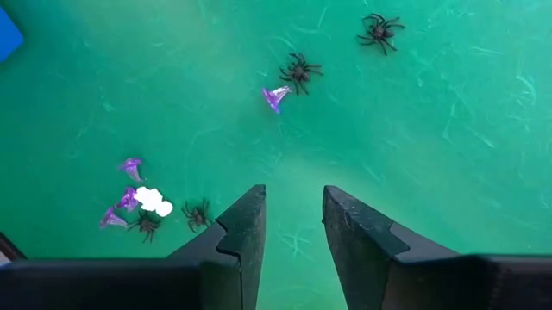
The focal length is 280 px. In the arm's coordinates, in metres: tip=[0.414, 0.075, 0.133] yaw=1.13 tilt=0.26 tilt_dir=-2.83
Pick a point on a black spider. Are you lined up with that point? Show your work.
Black spider: at (300, 71)
Spot straight below the gripper: (315, 150)
Gap right in the picture ≈ -0.014 m
Gap up in the picture ≈ 0.065 m
Picture right, in the arm's axes = (cos(yaw), sin(yaw)) = (cos(1.13), sin(1.13)) = (0.427, 0.904)
Picture up, in the arm's axes = (-sin(yaw), cos(yaw)) = (-0.904, 0.427)
Move = gap right · picture right + gap up · picture up = -0.014 · (0.427, 0.904) + 0.065 · (-0.904, 0.427) = (-0.065, 0.015) m
New position = tip + move = (0.414, 0.075) + (-0.065, 0.015) = (0.349, 0.090) m
Distance to move = √((-0.065)² + 0.015²) = 0.067 m
Lined up (within 0.02 m)? 0.067 ≥ 0.02, so no
